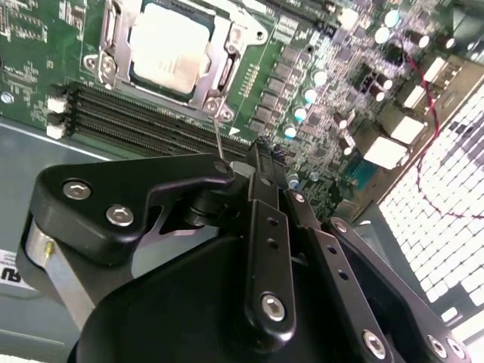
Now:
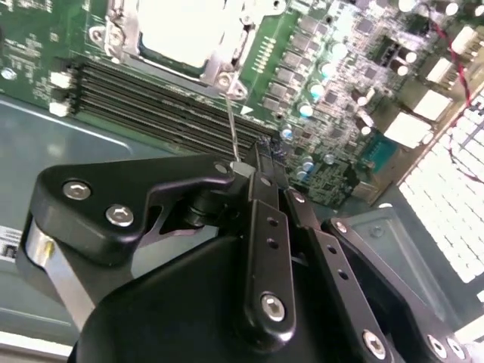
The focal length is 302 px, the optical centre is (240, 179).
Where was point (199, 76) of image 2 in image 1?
[188, 101]
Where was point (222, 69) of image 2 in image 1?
[210, 94]
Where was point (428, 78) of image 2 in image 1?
[404, 104]
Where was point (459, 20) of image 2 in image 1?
[433, 50]
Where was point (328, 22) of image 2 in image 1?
[310, 51]
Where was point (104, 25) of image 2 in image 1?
[97, 54]
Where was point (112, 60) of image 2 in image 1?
[105, 86]
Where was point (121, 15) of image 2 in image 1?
[113, 45]
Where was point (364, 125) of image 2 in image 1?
[347, 145]
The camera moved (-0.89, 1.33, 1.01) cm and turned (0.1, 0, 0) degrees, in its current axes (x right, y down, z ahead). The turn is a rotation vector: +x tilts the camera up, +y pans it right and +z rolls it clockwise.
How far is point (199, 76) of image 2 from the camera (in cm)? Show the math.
In image 1: (188, 101)
Lens distortion: small
Corrected for the turn = (188, 101) rotated by (-0.1, 0, 0) degrees = (188, 102)
Parallax in y = 102 - 76 = 26 px
Pixels from centre = 102 - 179 = -77 px
Depth = (focal length · move down - pixels from centre · move ahead) / parallax = (302 · 1.33 - (-77) · 1.01) / 26 = (401.66 - (-77.77)) / 26 = 479.43 / 26 = 18.4 cm
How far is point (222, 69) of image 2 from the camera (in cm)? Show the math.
In image 1: (210, 94)
Lens distortion: small
Corrected for the turn = (210, 94) rotated by (-0.1, 0, 0) degrees = (210, 95)
Parallax in y = 95 - 69 = 26 px
Pixels from centre = 95 - 179 = -84 px
Depth = (focal length · move down - pixels from centre · move ahead) / parallax = (302 · 1.33 - (-84) · 1.01) / 26 = (401.66 - (-84.84)) / 26 = 486.5 / 26 = 18.7 cm
